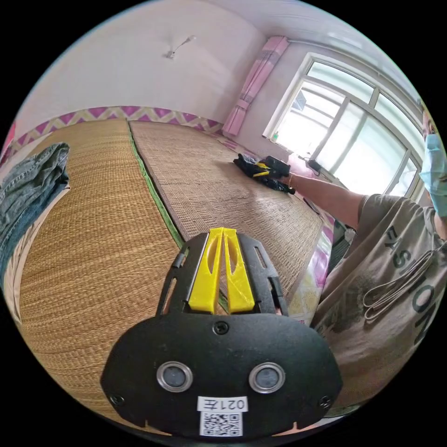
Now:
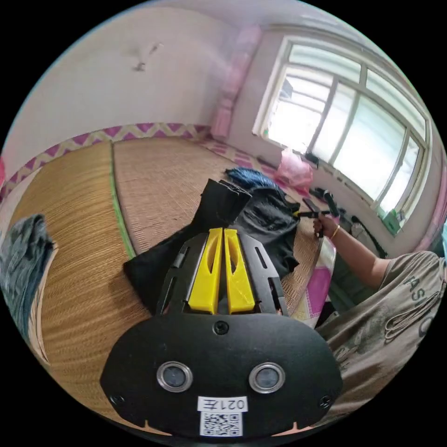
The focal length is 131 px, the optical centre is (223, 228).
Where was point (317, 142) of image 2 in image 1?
[321, 152]
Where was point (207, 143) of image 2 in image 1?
[219, 137]
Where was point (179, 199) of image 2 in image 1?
[201, 172]
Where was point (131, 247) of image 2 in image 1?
[157, 195]
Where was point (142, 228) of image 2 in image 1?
[168, 183]
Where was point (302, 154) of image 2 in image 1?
[306, 161]
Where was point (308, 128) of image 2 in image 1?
[315, 138]
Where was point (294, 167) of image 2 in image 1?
[298, 170]
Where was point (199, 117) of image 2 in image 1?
[214, 113]
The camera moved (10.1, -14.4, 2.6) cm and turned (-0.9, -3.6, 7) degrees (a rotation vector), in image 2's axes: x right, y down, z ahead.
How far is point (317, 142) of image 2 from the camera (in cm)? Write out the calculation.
In image 1: (321, 152)
Lens distortion: too large to triangulate
Estimated depth ≈ 126.3 cm
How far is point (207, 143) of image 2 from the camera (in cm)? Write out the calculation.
In image 1: (219, 137)
Lens distortion: too large to triangulate
Estimated depth ≈ 176.1 cm
